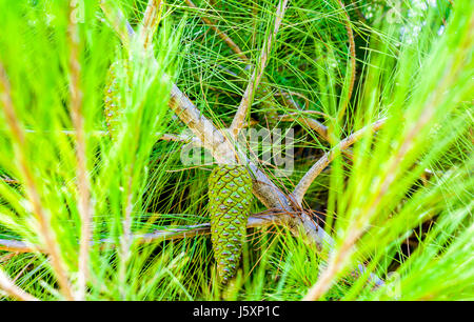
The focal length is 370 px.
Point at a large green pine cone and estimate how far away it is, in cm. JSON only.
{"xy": [229, 216], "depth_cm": 30.1}
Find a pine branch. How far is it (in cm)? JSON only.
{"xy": [330, 158], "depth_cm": 33.7}
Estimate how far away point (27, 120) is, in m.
0.182
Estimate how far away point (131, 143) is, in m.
0.201
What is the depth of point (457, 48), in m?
0.171
